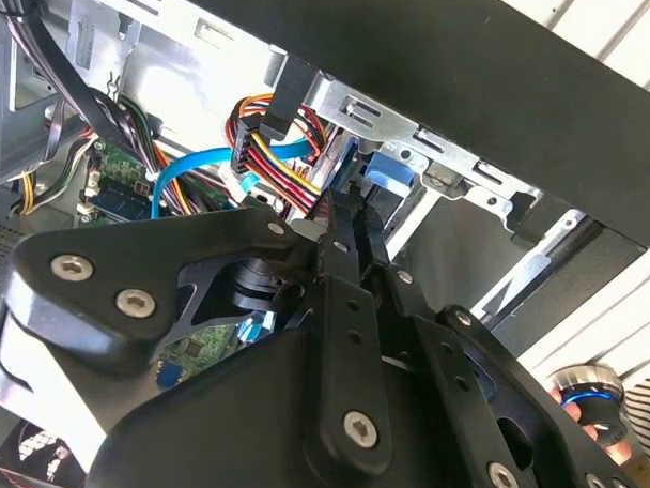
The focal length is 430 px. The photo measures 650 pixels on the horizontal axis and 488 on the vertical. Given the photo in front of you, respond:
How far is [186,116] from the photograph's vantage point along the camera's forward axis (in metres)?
0.310

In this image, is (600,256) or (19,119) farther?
(19,119)

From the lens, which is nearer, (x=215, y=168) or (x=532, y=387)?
(x=532, y=387)

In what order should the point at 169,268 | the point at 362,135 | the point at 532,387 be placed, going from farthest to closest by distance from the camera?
1. the point at 362,135
2. the point at 532,387
3. the point at 169,268

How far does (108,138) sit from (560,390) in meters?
0.436

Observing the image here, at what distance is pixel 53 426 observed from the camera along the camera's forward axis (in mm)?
73

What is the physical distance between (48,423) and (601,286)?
6.45 inches

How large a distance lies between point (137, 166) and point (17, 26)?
16.7cm

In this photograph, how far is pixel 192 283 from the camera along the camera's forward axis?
0.308ft

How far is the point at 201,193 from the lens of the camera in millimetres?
277

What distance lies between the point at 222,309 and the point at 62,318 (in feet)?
0.148

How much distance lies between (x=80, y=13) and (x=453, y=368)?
0.834ft

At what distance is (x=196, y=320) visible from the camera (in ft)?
0.339

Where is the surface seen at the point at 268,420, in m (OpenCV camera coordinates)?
(-0.009, 0.028, 0.068)

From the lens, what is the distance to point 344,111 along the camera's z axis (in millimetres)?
128

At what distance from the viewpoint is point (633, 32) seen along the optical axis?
256mm

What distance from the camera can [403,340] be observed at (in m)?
0.105

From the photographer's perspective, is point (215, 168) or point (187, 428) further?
point (215, 168)

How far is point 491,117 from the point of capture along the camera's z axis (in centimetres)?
12.0

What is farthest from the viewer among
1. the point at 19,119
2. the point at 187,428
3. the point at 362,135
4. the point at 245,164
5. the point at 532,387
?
the point at 19,119

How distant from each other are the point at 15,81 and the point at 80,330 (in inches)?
7.78

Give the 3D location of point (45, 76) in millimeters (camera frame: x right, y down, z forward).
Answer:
(-119, -71, 176)

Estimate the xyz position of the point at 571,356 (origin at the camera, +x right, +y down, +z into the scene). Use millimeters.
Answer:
(235, 108, 405)
